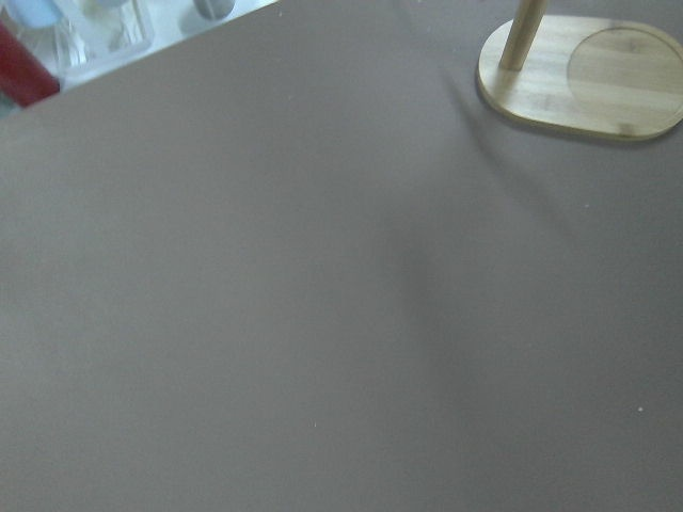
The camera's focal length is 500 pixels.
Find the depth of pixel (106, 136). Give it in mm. 560mm
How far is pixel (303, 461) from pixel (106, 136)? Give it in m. 0.412m
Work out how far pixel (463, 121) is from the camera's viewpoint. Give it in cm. 52.5cm
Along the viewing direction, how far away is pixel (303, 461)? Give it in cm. 44.3cm
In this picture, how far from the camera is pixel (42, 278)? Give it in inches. 20.4in
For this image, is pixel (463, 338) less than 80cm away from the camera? yep
